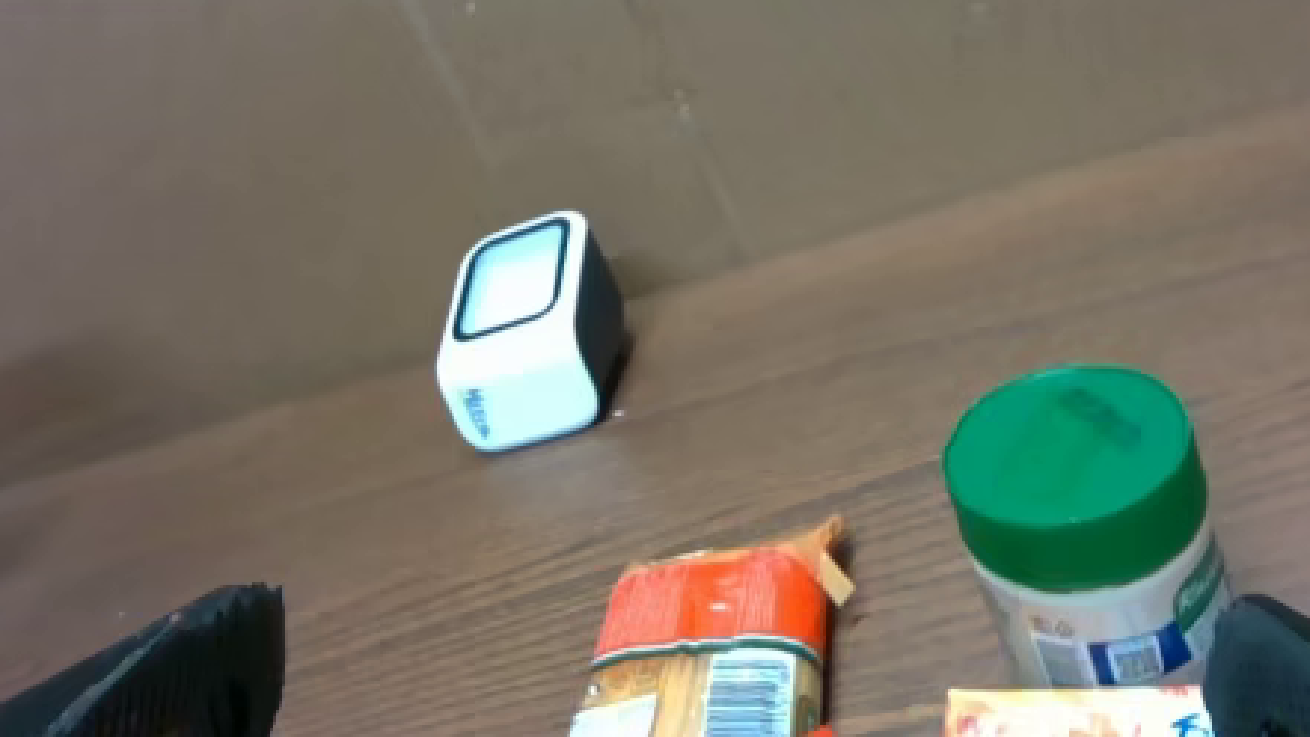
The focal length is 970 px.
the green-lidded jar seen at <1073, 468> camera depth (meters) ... 0.247
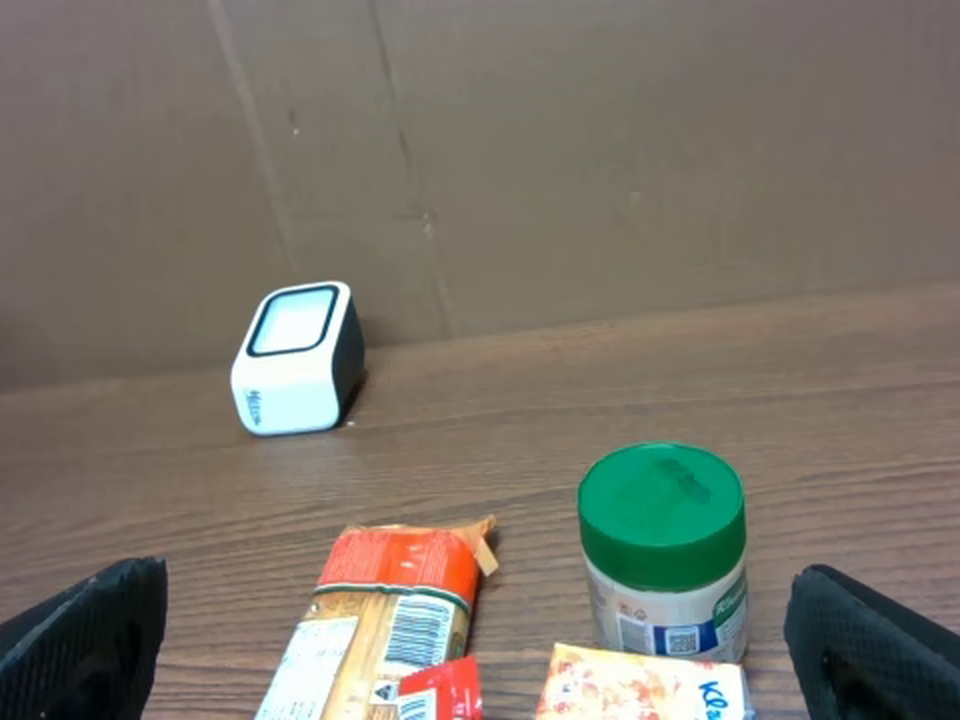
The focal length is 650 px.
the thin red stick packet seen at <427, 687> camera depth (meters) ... 0.258
